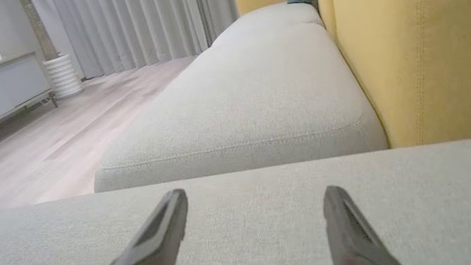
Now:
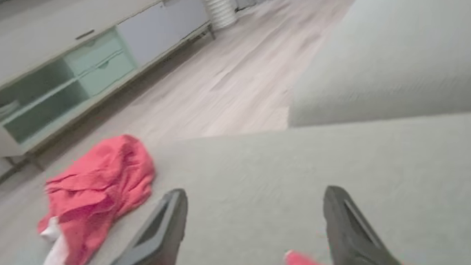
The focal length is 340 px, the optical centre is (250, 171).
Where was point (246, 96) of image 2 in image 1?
[83, 165]
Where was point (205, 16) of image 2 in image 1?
[45, 84]
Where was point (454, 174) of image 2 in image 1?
hidden
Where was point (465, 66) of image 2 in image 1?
[220, 141]
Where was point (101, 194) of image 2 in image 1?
out of view
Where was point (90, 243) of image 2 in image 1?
out of view
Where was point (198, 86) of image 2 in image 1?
[32, 156]
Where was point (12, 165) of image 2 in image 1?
out of view
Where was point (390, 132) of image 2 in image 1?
[141, 194]
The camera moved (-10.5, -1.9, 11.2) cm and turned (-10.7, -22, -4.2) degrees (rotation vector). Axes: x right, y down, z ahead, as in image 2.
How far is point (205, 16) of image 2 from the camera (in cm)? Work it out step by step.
Same point in image 1: (45, 84)
Lens distortion: small
Without the rotation = (45, 84) rotated by (10.7, 22, 4.2) degrees = (197, 19)
Shift in x = 197 - 205 = -8 px, too small to triangulate
Estimated depth ~ 301.0 cm
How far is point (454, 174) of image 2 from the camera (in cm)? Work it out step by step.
Same point in image 1: hidden, so can't triangulate
Estimated depth ~ 24.9 cm
